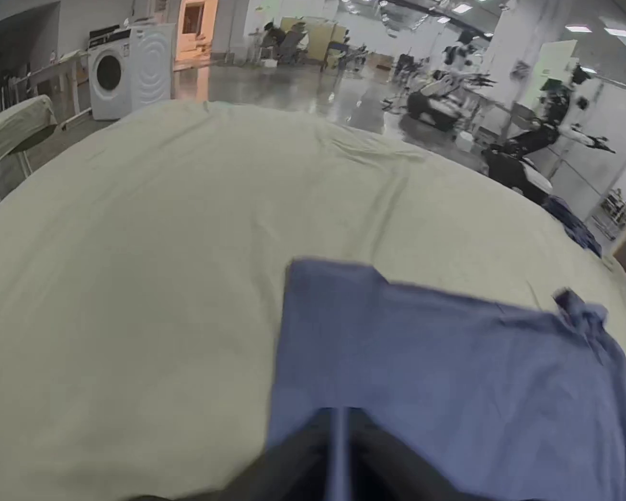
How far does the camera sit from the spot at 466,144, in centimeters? 277.0 centimeters
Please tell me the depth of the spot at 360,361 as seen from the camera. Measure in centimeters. 22.2 centimeters
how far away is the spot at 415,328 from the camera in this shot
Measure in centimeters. 25.7 centimeters
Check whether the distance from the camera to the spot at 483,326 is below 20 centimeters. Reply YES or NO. NO
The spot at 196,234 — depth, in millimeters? 311 millimeters
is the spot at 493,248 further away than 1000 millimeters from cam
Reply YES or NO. NO
